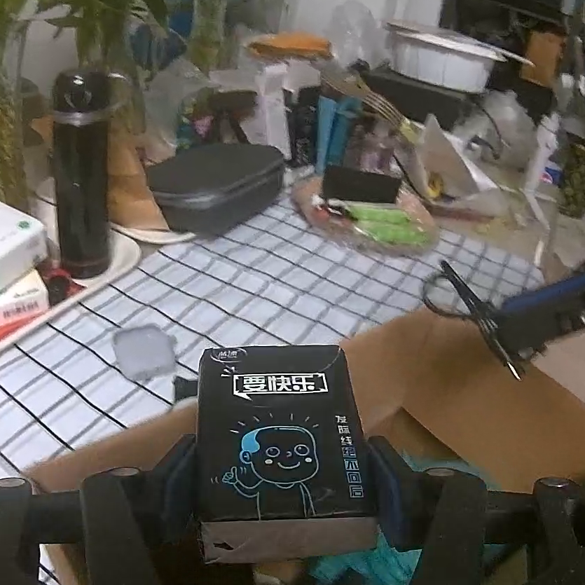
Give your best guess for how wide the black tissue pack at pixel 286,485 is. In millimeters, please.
Around 47 mm.
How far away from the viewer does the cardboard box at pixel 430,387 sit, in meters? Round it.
Around 0.34 m.
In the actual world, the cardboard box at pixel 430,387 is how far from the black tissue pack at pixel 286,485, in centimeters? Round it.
Around 23 cm.
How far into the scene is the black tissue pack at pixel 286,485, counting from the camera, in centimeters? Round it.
Around 13 cm.
